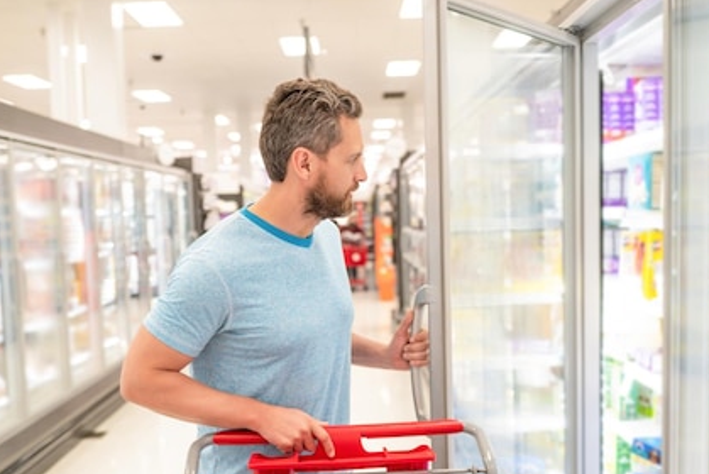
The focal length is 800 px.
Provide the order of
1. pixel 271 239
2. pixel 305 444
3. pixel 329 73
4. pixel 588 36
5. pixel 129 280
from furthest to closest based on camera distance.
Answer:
pixel 329 73
pixel 129 280
pixel 588 36
pixel 271 239
pixel 305 444

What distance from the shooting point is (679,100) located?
1949 mm

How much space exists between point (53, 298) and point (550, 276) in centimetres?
412

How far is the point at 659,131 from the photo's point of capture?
253cm

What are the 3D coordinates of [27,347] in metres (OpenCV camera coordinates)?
(-2.41, 0.82, 5.86)

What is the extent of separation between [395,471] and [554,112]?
1.76 m

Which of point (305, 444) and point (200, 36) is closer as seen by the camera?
point (305, 444)

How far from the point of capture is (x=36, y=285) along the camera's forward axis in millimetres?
5686

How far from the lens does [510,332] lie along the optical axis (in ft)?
9.59

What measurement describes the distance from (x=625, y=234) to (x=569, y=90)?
78 cm

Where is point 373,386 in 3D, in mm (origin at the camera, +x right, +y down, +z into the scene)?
(174, 1401, 7449)

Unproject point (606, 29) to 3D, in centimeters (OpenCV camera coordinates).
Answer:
(77, -63, 251)

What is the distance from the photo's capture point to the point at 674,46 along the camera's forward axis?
1924mm

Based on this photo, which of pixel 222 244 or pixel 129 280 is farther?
pixel 129 280

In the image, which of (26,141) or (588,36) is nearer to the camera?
(588,36)

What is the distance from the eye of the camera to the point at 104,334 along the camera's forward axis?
7058 millimetres

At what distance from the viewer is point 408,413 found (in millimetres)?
6472

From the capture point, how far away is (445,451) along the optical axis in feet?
6.83

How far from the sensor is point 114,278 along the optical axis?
7460 millimetres

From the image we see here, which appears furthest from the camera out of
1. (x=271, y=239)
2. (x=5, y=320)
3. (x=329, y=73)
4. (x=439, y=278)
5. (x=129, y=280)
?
(x=329, y=73)

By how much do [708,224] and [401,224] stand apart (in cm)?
913

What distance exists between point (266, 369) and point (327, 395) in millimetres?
170

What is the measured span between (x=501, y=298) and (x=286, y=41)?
9089mm
